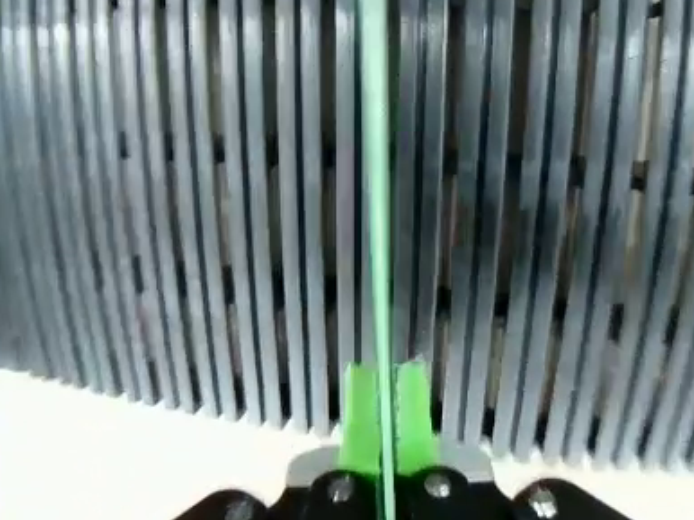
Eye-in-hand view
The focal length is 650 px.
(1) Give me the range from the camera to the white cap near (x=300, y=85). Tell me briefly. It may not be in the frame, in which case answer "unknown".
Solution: unknown
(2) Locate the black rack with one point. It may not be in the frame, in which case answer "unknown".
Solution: (x=664, y=144)
